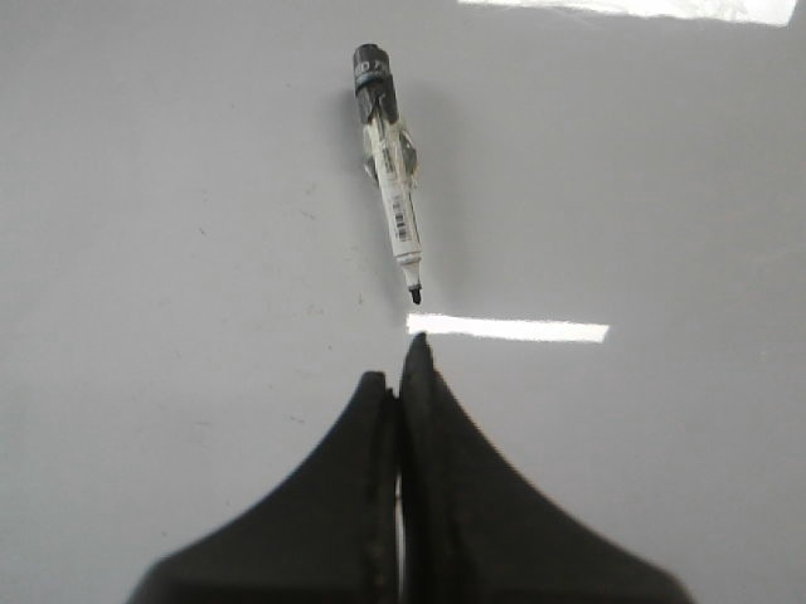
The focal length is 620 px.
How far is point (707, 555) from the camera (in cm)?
32.9
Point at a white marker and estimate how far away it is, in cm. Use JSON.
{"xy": [391, 156], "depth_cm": 32.4}
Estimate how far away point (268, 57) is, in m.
0.35
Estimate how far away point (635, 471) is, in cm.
33.3
